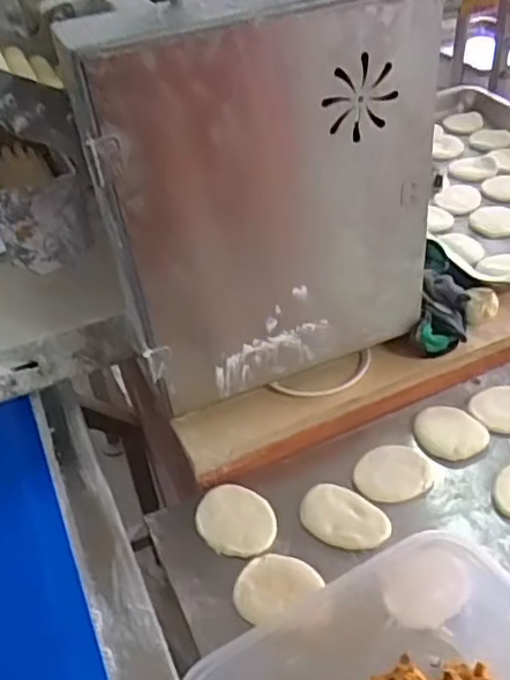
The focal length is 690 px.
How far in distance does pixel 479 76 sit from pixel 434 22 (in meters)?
1.899

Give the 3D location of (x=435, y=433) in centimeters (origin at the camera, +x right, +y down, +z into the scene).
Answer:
(21.3, 11.0, 80.4)

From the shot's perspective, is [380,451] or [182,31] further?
[380,451]

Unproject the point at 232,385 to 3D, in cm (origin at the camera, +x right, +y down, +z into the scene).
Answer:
(-2.5, 5.0, 76.9)

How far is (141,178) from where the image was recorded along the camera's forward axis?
0.614 meters

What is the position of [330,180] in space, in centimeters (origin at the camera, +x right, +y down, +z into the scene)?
(7.3, -15.3, 67.6)

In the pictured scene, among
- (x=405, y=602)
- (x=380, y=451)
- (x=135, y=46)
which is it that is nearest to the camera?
(x=135, y=46)

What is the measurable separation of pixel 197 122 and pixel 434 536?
0.403 metres

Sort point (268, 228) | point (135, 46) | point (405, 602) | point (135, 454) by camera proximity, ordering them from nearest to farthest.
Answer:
point (135, 46) → point (405, 602) → point (268, 228) → point (135, 454)

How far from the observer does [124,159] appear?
594mm

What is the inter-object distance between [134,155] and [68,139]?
98 mm

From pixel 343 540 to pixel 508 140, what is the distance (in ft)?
2.926

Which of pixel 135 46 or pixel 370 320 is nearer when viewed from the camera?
pixel 135 46

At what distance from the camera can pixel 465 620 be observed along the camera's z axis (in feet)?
1.941

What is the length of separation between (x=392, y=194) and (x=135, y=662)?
0.508 meters

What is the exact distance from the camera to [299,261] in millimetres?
723

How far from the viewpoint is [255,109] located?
608mm

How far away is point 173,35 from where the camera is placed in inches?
21.81

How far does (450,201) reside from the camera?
1117 millimetres

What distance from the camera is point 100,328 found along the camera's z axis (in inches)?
30.31

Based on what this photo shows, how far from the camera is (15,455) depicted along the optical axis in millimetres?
792

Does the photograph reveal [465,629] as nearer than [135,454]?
Yes

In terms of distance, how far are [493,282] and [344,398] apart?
0.263 m
